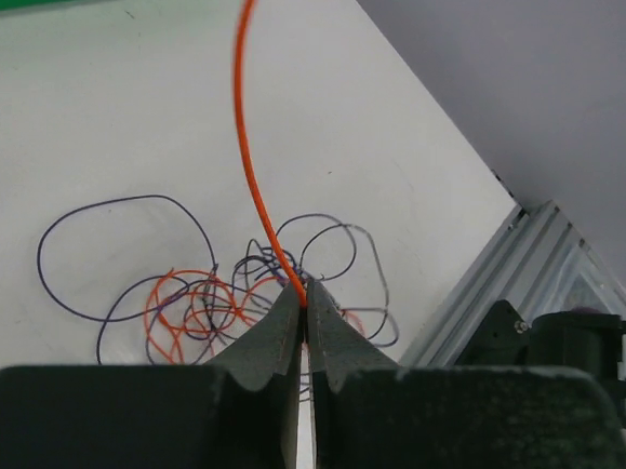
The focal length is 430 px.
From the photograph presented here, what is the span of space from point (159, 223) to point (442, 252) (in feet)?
1.003

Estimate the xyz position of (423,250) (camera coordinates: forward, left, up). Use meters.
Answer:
(0.465, -0.118, -0.018)

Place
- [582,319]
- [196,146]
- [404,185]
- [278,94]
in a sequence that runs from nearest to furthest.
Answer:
[582,319] → [196,146] → [278,94] → [404,185]

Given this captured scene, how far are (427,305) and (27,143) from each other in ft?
1.269

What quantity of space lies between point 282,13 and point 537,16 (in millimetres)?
302

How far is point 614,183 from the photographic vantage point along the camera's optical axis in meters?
0.547

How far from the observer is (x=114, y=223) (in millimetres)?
323

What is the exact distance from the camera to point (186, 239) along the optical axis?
0.346 m

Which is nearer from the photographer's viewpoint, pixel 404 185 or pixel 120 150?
pixel 120 150

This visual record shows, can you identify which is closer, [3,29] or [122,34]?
[3,29]

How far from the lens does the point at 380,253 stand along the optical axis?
0.436 meters

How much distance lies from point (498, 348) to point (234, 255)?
30.1cm

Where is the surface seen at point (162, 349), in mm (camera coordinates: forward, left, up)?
(307, 113, -85)

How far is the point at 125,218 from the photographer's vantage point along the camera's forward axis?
0.329 meters

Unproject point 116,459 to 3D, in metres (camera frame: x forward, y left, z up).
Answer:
(0.028, 0.014, -0.016)

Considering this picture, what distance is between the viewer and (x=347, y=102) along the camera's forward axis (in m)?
0.490

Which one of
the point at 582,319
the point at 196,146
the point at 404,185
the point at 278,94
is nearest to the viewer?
the point at 582,319

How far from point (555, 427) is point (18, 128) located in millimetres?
387

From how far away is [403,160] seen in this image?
1.638 feet

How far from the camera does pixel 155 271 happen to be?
325 mm

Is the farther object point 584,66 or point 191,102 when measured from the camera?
point 584,66

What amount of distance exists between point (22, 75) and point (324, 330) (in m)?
0.364

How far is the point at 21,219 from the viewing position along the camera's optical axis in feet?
0.967
